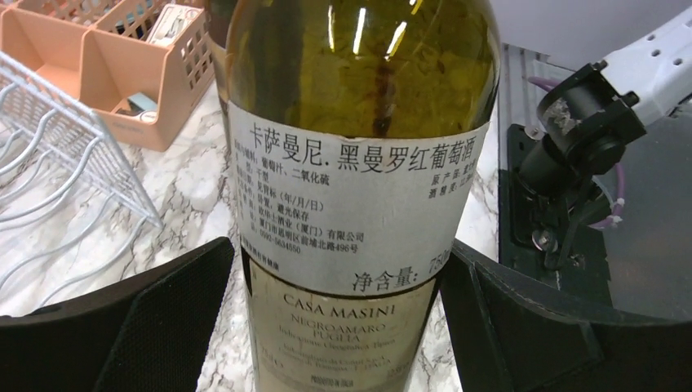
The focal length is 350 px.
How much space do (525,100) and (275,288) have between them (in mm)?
572

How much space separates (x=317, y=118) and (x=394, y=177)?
2.0cm

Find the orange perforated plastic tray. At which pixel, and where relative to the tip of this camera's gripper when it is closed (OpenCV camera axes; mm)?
(123,90), offset (-255, -146, 257)

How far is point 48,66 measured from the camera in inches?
15.51

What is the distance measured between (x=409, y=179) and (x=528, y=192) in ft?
1.34

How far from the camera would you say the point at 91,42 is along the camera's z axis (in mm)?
351

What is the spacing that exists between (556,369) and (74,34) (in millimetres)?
474

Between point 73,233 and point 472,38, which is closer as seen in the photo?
point 472,38

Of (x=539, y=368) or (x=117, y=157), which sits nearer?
(x=539, y=368)

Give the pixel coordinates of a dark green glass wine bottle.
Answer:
(359,73)

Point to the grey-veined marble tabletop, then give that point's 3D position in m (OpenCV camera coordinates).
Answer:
[188, 196], at (-0.166, -0.004, 0.362)

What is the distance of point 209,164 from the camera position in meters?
0.39

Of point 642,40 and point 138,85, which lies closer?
point 642,40

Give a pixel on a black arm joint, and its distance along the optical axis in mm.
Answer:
(579, 135), 329 mm

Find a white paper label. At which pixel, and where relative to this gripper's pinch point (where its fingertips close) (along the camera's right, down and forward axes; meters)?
[351, 205], offset (0.008, -0.018, -0.071)

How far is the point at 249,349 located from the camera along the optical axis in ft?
0.96

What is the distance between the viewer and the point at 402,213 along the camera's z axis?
82 millimetres

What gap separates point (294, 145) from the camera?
0.241ft

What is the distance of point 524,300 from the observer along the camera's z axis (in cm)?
8.2

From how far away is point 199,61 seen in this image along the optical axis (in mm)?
417

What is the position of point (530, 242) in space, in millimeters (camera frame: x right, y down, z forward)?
(201, 46, 392)

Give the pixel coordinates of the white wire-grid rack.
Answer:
[56, 154]

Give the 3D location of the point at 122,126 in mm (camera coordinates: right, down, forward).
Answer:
(-236, -76, 365)
